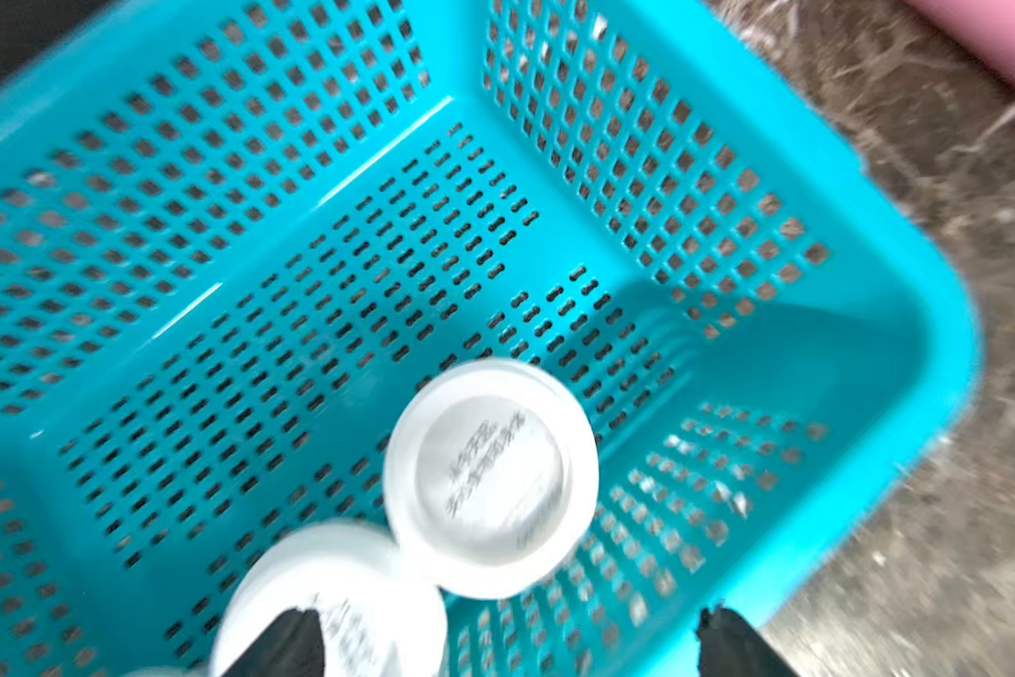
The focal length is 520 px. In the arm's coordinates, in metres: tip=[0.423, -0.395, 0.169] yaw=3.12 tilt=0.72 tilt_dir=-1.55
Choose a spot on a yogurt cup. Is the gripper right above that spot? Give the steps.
Yogurt cup: pixel (494, 456)
Spot straight below the gripper: (519, 569)
Error right in the image ≈ -0.009 m
Error up in the image ≈ 0.033 m
Image right, in the arm's axes = (cos(yaw), sin(yaw)) = (cos(3.12), sin(3.12)) = (-1.000, 0.022)
Image up, in the arm's axes = (-sin(yaw), cos(yaw)) = (-0.022, -1.000)
Move = error right × image right + error up × image up = -0.009 × (-1.000, 0.022) + 0.033 × (-0.022, -1.000) = (0.008, -0.033) m
Goal = tip + move = (0.423, -0.395) + (0.008, -0.033) = (0.431, -0.428) m
Distance to move = √(0.008² + (-0.033)²) = 0.034 m
Lined up (within 0.02 m)? 0.034 ≥ 0.02, so no
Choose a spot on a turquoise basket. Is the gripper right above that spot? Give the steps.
Turquoise basket: pixel (412, 139)
Spot straight below the gripper: (519, 569)
Error right in the image ≈ -0.057 m
Error up in the image ≈ 0.190 m
Image right, in the arm's axes = (cos(yaw), sin(yaw)) = (cos(3.12), sin(3.12)) = (-1.000, 0.022)
Image up, in the arm's axes = (-sin(yaw), cos(yaw)) = (-0.022, -1.000)
Move = error right × image right + error up × image up = -0.057 × (-1.000, 0.022) + 0.190 × (-0.022, -1.000) = (0.053, -0.191) m
Goal = tip + move = (0.423, -0.395) + (0.053, -0.191) = (0.476, -0.586) m
Distance to move = √(0.053² + (-0.191)²) = 0.198 m
Lined up (within 0.02 m)? 0.198 ≥ 0.02, so no
